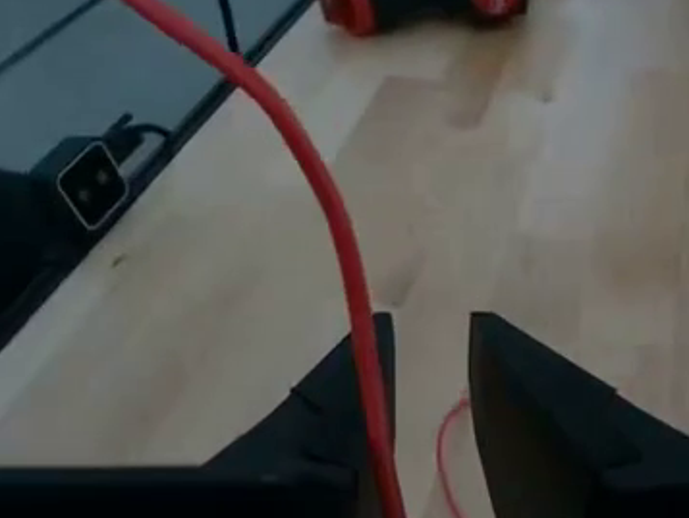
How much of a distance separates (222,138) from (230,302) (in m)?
0.16

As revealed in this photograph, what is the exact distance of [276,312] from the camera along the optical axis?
0.33m

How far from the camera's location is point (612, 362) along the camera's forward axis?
0.28 meters

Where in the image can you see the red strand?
(365, 350)

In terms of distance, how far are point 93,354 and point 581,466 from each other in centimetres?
31.5

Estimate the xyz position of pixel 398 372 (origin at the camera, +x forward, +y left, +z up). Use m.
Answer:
(0.295, -0.026, -0.053)

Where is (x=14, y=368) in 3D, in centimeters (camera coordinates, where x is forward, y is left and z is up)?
(33.8, 17.3, -5.7)

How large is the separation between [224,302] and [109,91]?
1.89 metres

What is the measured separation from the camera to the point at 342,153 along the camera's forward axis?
0.42 metres

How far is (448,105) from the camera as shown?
0.43 metres

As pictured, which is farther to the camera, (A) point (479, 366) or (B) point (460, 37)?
(B) point (460, 37)

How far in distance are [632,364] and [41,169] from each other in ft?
1.09

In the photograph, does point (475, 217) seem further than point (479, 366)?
Yes

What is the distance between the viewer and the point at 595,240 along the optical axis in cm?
32.8

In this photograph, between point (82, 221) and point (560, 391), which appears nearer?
point (560, 391)

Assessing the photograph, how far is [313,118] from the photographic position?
448 mm

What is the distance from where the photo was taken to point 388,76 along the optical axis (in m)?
0.47

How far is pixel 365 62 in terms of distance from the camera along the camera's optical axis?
0.49 m
